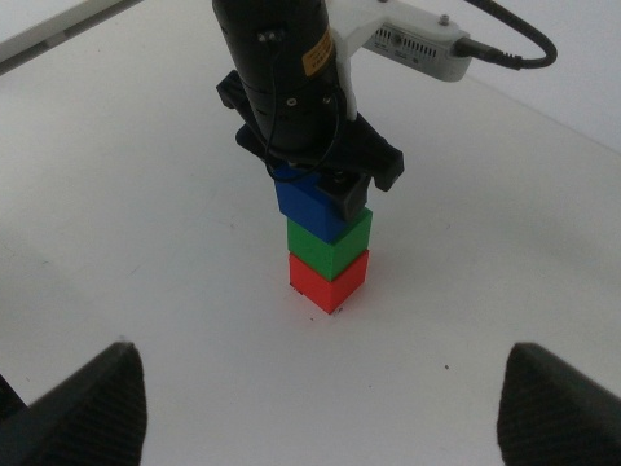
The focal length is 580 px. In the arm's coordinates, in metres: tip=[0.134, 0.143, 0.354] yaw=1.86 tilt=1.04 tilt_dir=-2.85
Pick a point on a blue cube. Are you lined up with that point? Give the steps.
Blue cube: at (313, 203)
Spot straight below the gripper: below the picture
Offset right in the picture ≈ 0.007 m
Offset up in the picture ≈ 0.220 m
Picture right, in the arm's axes = (cos(yaw), sin(yaw)) = (cos(1.86), sin(1.86)) = (-0.285, 0.958)
Picture up, in the arm's axes = (-sin(yaw), cos(yaw)) = (-0.958, -0.285)
Move = offset right × picture right + offset up × picture up = 0.007 × (-0.285, 0.958) + 0.220 × (-0.958, -0.285) = (-0.213, -0.056) m
Target = tip + move = (0.134, 0.143) + (-0.213, -0.056) = (-0.079, 0.087) m
Distance to move = √((-0.213)² + (-0.056)²) = 0.220 m
Lined up (within 0.02 m)? 0.220 ≥ 0.02, so no
